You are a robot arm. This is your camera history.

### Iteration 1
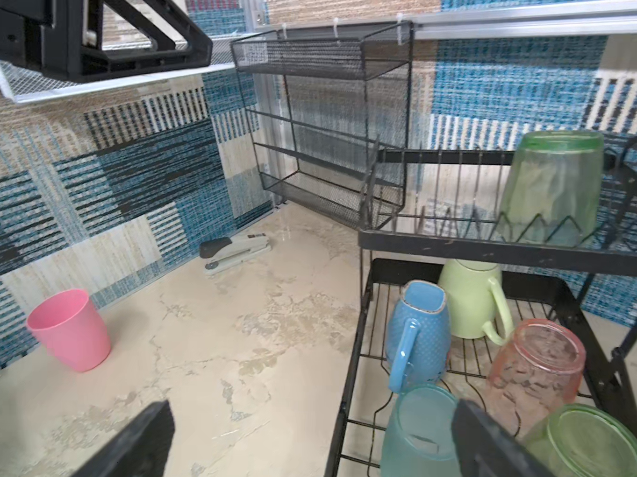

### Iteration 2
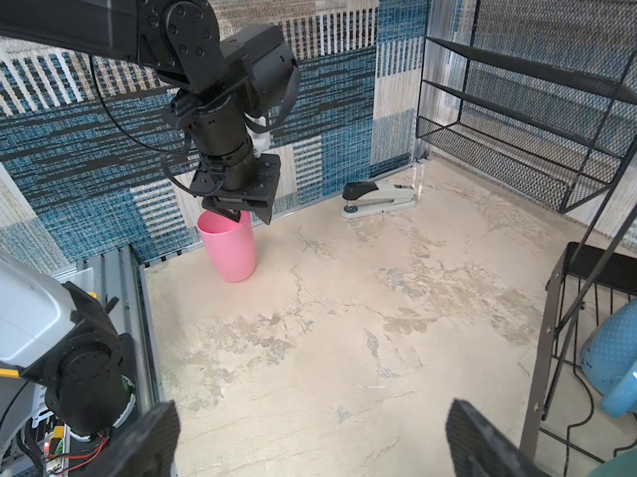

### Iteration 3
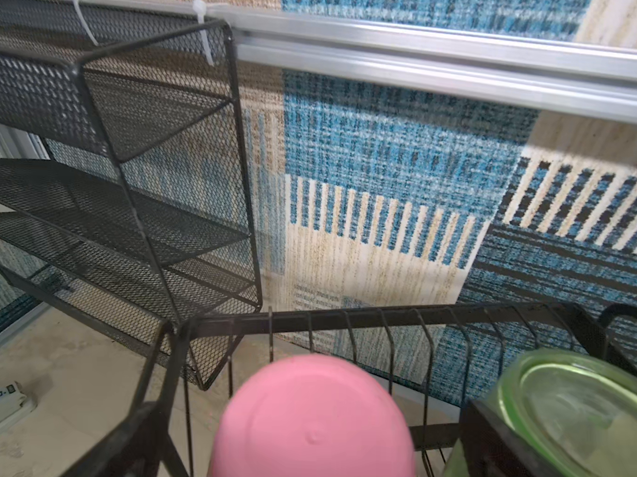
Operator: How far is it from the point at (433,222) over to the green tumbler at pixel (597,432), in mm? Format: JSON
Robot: {"answer_mm": 227}
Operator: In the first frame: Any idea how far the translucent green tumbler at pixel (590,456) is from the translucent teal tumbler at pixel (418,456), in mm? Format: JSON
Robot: {"answer_mm": 141}
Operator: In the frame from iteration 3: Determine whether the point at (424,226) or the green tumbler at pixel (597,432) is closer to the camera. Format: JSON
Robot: {"answer": "green tumbler at pixel (597,432)"}
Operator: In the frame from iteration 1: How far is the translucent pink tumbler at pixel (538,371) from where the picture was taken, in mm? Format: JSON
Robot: {"answer_mm": 324}
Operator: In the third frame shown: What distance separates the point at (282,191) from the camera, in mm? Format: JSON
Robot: {"answer_mm": 369}
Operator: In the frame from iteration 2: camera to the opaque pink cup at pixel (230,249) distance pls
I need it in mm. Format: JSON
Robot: {"answer_mm": 474}
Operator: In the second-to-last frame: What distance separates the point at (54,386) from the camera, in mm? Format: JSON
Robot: {"answer_mm": 278}
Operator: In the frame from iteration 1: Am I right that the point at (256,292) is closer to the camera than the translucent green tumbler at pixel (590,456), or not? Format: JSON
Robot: {"answer": false}
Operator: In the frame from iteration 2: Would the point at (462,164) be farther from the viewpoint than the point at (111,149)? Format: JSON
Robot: {"answer": true}
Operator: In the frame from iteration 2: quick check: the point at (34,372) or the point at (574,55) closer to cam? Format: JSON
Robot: {"answer": "point at (34,372)"}
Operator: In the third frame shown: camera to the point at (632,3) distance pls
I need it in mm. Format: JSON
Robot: {"answer_mm": 201}
